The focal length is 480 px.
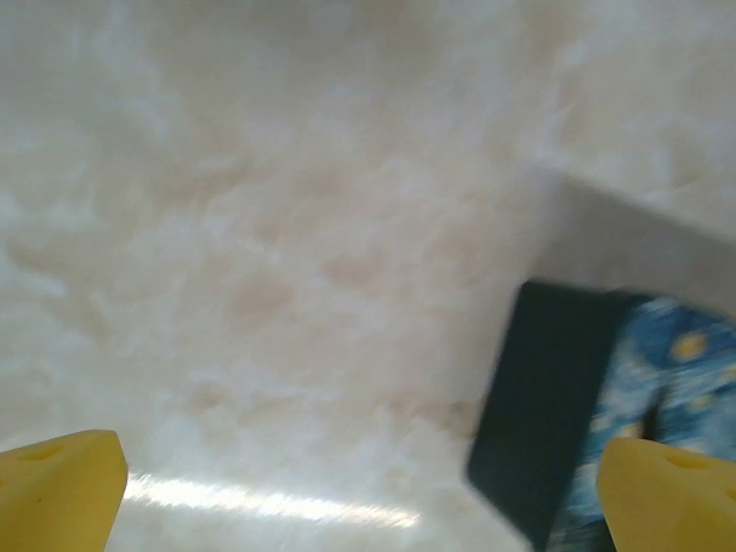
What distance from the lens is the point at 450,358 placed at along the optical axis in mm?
255

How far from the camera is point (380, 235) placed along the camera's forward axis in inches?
9.27

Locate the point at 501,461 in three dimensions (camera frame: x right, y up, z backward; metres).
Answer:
(0.067, -0.094, -0.239)

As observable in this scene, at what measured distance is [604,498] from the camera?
0.307 ft

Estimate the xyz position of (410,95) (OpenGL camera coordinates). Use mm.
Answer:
(21, 88, -233)

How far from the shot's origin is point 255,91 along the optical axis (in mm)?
210

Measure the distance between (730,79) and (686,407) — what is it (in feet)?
0.71

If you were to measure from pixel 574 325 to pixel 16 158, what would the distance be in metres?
0.24

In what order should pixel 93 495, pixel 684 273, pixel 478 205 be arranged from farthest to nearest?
pixel 684 273 > pixel 478 205 > pixel 93 495

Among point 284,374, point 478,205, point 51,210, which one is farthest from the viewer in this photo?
point 478,205

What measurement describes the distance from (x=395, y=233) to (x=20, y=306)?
166 millimetres

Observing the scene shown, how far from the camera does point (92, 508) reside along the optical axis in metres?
0.08

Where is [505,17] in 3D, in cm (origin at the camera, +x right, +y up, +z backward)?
(7.0, 13.2, -24.5)

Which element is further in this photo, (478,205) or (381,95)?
(478,205)

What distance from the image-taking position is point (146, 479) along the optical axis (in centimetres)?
21.1

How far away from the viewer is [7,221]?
0.18 meters

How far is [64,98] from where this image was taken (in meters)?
0.19

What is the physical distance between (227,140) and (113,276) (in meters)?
0.08

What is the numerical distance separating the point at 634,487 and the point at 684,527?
0.49 inches

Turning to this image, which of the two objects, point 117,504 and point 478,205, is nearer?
point 117,504

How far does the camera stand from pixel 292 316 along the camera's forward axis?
0.740ft

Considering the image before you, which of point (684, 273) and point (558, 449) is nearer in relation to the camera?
point (558, 449)

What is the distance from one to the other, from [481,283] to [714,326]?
10.4 centimetres
